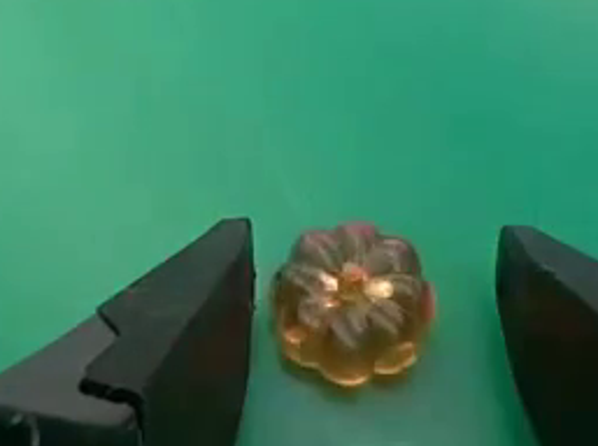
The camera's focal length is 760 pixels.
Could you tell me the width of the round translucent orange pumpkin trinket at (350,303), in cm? roughly 2.3 cm
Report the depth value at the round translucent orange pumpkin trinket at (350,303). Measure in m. roughly 0.103 m
